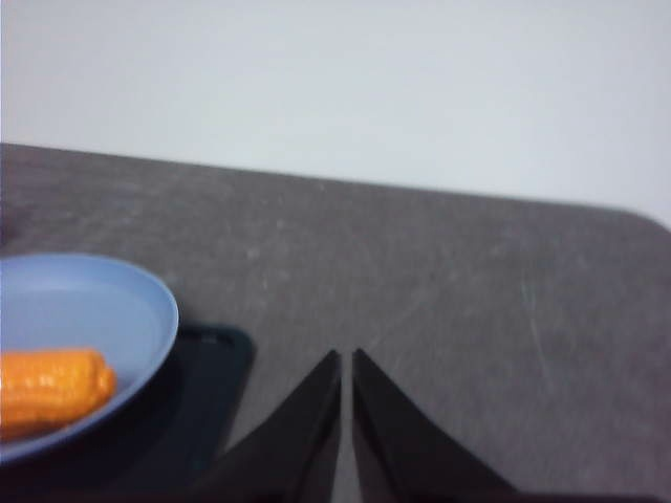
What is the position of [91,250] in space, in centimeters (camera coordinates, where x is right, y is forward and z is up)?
(-24.6, 46.3, -0.1)

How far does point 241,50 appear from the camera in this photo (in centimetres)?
64.9

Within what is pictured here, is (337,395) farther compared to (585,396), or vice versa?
(585,396)

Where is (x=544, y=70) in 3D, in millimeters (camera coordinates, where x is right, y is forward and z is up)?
(273, 646, 244)

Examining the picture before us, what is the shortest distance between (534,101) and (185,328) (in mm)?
561

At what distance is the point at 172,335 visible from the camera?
12.08 inches

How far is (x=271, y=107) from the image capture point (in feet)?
2.234

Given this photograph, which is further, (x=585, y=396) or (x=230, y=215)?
(x=230, y=215)

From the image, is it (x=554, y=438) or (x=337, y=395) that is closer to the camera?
(x=337, y=395)

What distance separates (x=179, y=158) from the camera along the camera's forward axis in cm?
71.8

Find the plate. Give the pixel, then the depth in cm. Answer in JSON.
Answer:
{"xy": [116, 308], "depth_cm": 36.2}

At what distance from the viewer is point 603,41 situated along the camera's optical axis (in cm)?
62.7

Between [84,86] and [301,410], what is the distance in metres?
0.737

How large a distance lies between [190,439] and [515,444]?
19.9cm

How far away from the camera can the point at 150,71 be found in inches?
26.14

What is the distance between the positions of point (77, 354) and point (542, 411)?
29.8 centimetres

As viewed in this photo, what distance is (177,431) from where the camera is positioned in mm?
278

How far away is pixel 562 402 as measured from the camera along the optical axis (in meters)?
0.340
